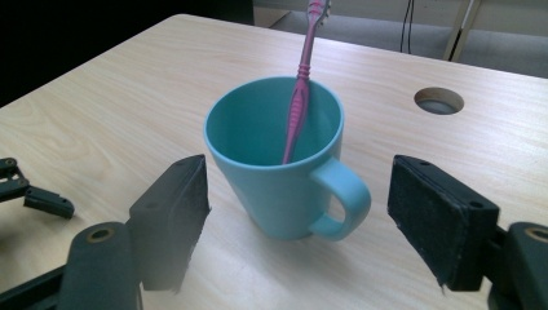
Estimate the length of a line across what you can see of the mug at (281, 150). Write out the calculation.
True span ≈ 12.1 cm
Opposite edges: (259, 80), (308, 234)
Span in the image = √((308 - 259)² + (234 - 80)²) = 162 px
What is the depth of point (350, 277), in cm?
19.9
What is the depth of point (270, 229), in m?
0.210
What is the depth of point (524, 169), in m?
0.240
